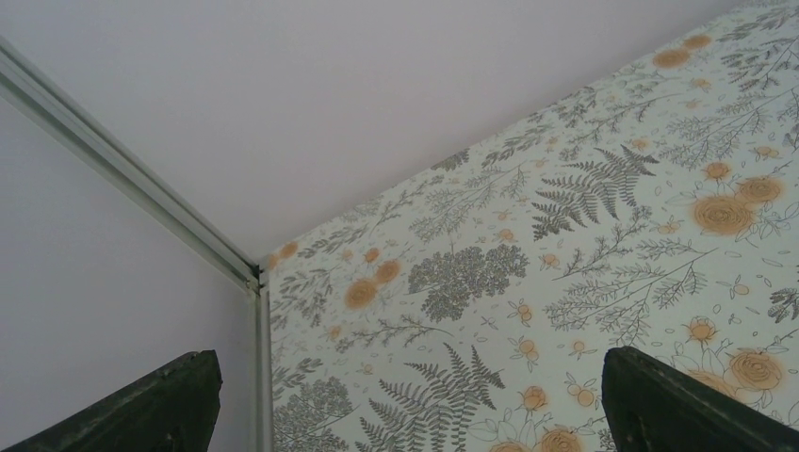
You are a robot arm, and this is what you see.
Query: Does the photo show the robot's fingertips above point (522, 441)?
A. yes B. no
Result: A
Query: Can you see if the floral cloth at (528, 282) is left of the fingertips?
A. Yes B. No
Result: B
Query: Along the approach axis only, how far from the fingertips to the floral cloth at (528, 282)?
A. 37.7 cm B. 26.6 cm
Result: B
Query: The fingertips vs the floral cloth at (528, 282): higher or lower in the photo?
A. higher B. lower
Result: B
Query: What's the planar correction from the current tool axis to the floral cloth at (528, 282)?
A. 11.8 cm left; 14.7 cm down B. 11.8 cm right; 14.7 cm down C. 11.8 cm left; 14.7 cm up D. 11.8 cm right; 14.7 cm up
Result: B
